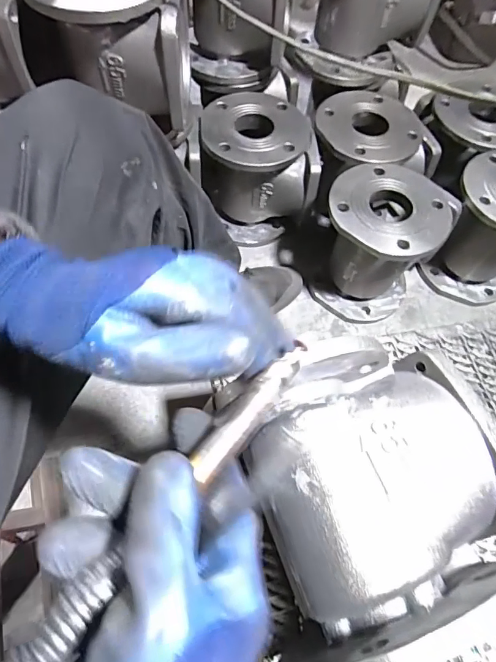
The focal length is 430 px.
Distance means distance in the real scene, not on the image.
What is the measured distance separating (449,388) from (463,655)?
0.813 feet

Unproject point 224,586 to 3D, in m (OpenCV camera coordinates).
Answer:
(-0.010, 0.103, 0.174)

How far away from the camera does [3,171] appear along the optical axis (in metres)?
0.299

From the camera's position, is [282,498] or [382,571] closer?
[382,571]

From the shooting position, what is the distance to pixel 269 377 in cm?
22.6

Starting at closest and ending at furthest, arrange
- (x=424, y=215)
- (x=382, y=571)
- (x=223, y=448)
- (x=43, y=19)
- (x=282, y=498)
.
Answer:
(x=223, y=448), (x=382, y=571), (x=282, y=498), (x=43, y=19), (x=424, y=215)

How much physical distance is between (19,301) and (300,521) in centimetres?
22.9

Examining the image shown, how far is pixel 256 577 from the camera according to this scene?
0.598ft

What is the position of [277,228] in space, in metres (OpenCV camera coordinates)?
(0.056, -0.196, 0.833)

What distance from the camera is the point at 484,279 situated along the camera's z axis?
79.1 centimetres

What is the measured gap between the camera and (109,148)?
322 mm

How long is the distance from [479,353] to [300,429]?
0.323 metres

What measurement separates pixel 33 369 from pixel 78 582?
19.4cm

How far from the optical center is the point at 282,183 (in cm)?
73.0

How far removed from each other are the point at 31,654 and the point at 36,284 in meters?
0.158

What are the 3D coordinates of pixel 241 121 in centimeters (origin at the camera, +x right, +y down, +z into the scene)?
(-1.1, -35.3, 73.1)

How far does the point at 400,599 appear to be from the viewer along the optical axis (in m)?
0.278

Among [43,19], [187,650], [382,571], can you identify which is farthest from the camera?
[43,19]

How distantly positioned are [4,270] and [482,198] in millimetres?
663

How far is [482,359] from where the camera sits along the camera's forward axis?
0.524 metres

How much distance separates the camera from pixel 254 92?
2.464 ft

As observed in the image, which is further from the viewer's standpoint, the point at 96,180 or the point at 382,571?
the point at 96,180

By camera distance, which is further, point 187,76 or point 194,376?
point 187,76
